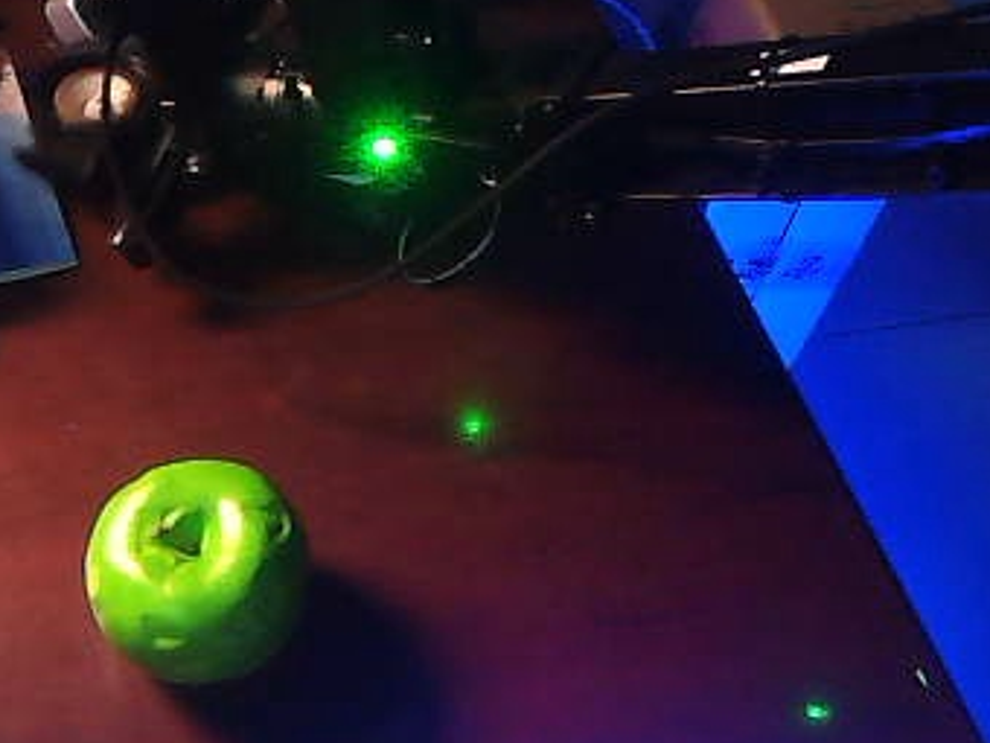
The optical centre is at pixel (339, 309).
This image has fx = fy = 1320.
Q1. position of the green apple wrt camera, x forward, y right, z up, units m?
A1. (0.464, -0.051, -0.090)

